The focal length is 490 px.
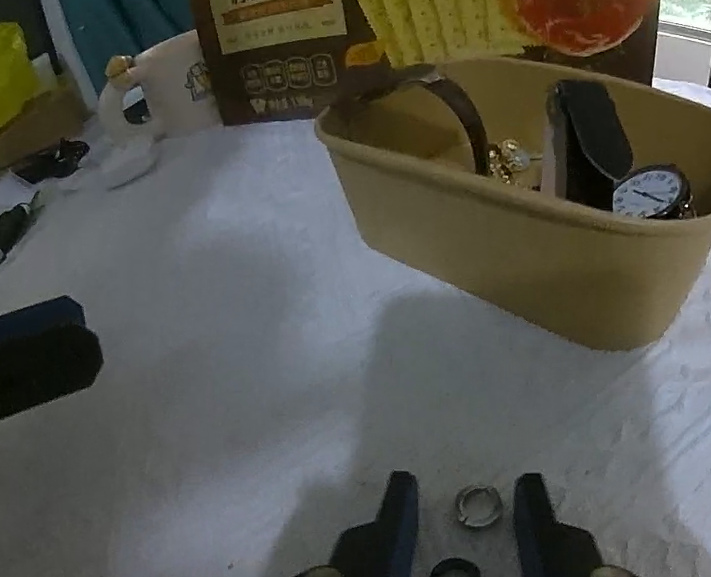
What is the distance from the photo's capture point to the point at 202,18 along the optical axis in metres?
0.33

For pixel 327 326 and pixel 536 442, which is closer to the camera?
pixel 536 442

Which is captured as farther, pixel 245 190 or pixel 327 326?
pixel 245 190

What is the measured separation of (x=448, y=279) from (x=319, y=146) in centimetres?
16.7

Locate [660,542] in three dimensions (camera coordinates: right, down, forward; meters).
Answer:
(0.075, 0.064, 0.094)

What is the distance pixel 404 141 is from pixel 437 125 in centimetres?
2.3

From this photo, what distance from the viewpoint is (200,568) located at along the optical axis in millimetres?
122

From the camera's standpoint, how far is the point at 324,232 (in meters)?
0.23

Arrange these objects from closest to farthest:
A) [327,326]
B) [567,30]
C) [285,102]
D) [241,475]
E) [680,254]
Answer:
[680,254] < [241,475] < [327,326] < [567,30] < [285,102]

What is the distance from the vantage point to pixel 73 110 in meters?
0.51

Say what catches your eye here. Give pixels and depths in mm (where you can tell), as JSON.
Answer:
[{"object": "white-faced watch", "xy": [649, 192], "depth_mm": 174}, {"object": "tan bowl", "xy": [540, 258], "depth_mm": 137}, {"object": "silver ring", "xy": [477, 508]}]

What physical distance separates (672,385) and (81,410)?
227 millimetres

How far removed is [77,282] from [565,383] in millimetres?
268

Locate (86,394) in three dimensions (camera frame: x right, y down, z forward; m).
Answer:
(-0.121, 0.041, 0.190)

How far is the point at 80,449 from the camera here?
0.17 meters

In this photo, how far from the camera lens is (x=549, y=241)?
13.0 centimetres

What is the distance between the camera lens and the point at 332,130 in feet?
0.65

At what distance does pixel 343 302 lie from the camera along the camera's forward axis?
19.1 centimetres
